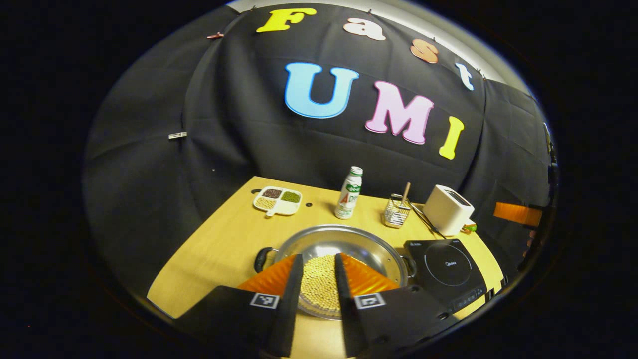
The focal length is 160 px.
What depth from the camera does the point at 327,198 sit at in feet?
2.197

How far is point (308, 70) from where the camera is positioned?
0.557 m

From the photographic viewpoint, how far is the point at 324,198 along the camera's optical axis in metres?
0.661

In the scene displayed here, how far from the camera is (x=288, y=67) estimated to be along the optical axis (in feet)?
1.778

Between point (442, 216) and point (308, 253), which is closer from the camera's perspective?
point (308, 253)

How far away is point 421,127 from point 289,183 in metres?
0.768

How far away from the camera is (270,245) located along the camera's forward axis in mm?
375

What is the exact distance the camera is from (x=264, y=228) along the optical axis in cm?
42.9

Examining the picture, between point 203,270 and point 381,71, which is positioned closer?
point 203,270

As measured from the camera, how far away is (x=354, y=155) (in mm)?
753

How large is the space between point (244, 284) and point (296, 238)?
0.817 feet

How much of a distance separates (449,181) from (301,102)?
3.457ft

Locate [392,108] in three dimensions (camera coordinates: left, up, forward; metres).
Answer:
(-0.358, 0.406, 0.644)

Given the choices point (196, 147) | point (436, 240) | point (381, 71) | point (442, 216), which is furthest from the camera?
point (196, 147)

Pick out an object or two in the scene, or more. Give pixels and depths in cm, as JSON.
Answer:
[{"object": "smooth plastic bottle", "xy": [349, 199], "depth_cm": 50.8}, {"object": "polished metal pot", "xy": [344, 249], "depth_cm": 37.3}, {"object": "glossy white divided dish", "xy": [277, 201], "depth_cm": 54.6}]

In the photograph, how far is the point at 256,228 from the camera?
423 millimetres

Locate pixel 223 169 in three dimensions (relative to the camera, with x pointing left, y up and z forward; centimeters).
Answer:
(48.2, 7.4, 69.7)

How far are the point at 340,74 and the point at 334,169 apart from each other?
532 mm
